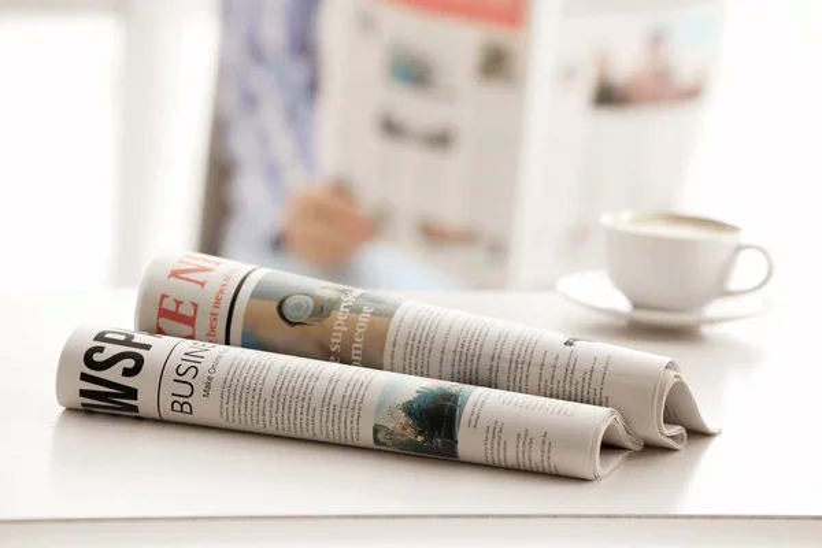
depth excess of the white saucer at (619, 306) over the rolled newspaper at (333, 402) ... 25.2 centimetres
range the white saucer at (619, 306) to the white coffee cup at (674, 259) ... 6.2 centimetres
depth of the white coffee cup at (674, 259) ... 114.8 centimetres
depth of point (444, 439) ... 91.9 centimetres
